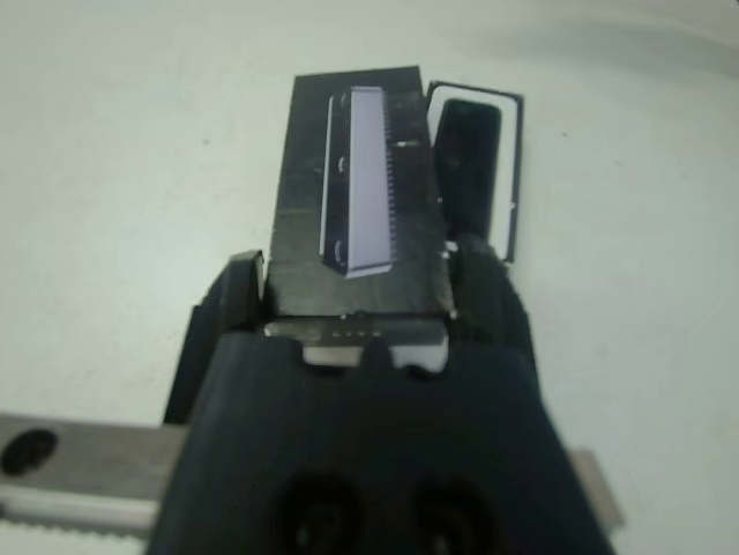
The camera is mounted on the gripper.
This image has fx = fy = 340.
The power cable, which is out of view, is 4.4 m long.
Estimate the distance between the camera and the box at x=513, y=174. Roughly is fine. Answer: 15 centimeters
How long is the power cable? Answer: The power cable is 4.4 m long.
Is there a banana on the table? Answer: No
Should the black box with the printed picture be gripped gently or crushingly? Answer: Gently
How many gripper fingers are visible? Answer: Two
